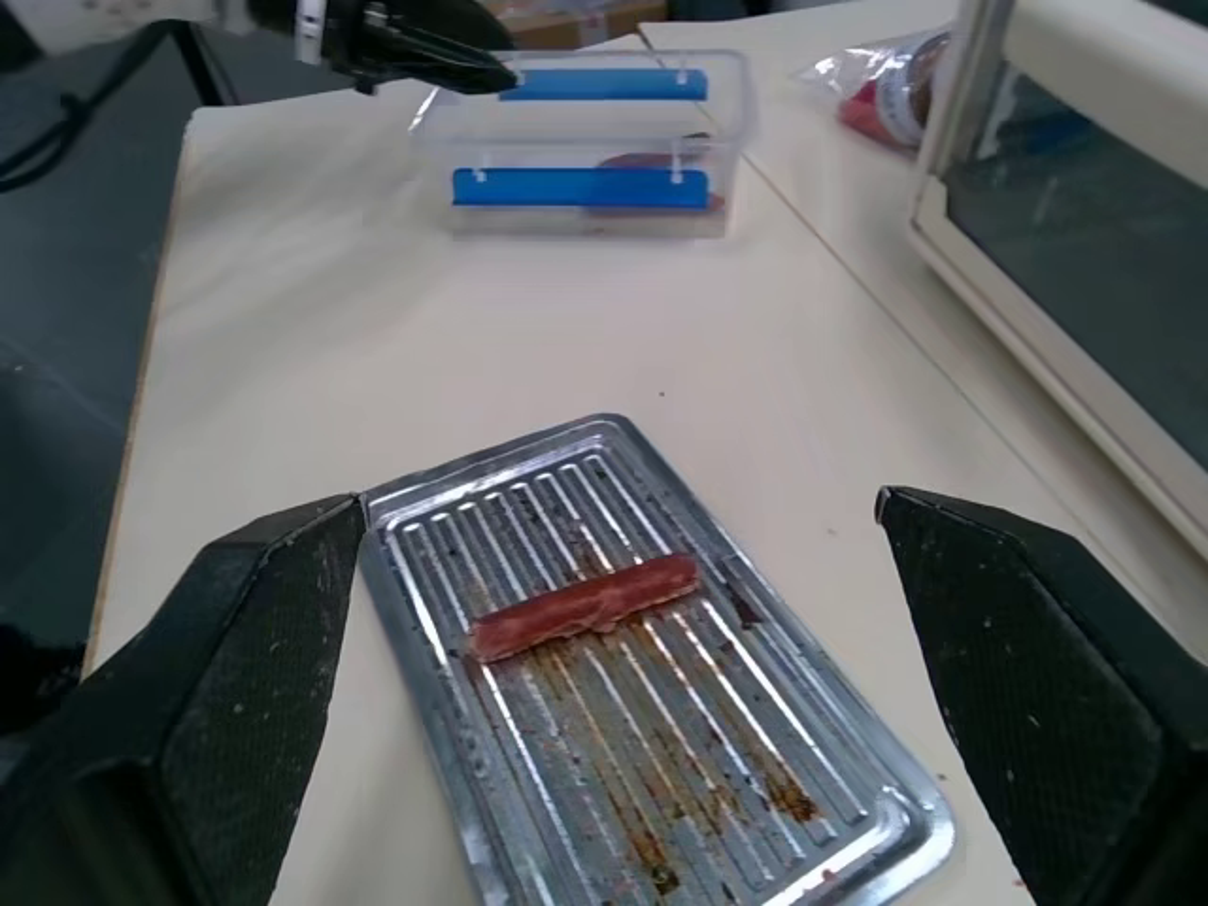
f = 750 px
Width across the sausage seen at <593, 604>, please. 1.7 centimeters
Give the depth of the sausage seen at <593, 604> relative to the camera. 27.5 centimeters
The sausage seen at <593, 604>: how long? 9.0 centimeters
